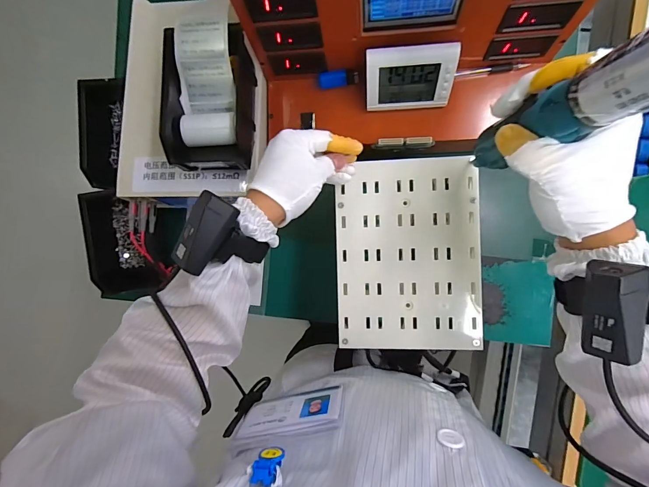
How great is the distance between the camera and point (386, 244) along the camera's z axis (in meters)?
0.43

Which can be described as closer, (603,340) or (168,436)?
(603,340)

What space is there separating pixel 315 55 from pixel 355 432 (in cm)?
44.5

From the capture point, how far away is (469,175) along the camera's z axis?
16.58 inches

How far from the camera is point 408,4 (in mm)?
392

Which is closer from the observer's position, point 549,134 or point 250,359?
point 549,134

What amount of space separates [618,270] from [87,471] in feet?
1.21

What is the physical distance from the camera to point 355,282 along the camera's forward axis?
437 mm

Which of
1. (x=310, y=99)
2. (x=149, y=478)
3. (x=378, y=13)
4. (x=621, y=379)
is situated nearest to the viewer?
(x=149, y=478)

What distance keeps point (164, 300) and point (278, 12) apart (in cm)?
34.3

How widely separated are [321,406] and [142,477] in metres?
0.14

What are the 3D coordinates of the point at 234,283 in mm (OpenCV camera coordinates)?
(-89, 40, 342)

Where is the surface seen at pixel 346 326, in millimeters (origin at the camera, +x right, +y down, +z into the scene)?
(28, 105, 437)

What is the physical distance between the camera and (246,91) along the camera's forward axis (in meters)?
0.47

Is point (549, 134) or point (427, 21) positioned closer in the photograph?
point (549, 134)

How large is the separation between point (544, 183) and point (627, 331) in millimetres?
112

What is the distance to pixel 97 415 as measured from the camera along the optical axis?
26.3 centimetres

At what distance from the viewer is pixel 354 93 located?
0.51m

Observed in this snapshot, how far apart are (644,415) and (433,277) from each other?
8.60 inches

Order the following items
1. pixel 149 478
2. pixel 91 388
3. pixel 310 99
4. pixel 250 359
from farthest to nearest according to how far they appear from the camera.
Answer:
pixel 250 359 → pixel 310 99 → pixel 91 388 → pixel 149 478

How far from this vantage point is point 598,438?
28.4 centimetres

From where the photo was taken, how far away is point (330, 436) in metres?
0.28

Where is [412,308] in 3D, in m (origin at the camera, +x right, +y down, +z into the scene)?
(0.109, 0.080, 0.429)
